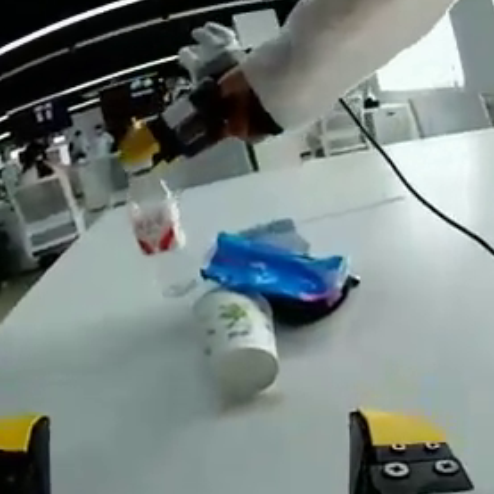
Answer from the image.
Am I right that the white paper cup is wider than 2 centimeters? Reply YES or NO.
YES
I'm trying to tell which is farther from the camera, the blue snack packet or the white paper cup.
the blue snack packet
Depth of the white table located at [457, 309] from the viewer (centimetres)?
The white table sits about 29.9 centimeters away.
